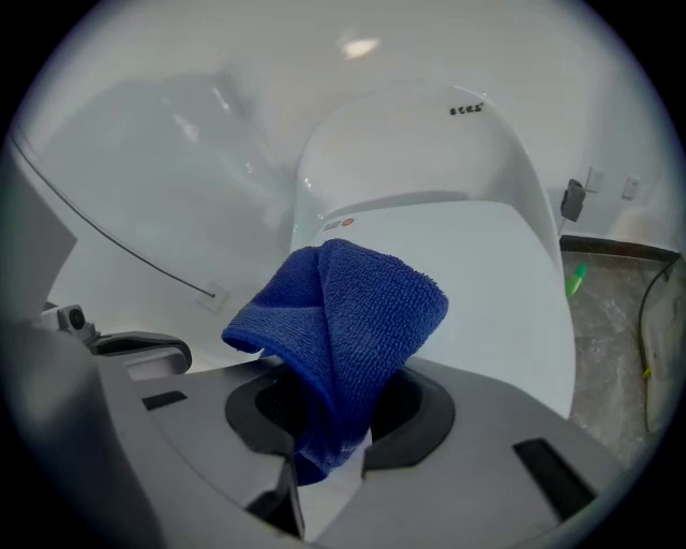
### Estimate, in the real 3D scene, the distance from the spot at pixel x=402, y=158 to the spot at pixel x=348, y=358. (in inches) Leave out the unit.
11

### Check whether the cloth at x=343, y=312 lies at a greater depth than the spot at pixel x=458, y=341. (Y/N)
N.

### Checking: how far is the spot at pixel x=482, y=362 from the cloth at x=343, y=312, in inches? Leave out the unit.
5

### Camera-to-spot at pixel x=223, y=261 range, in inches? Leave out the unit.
20

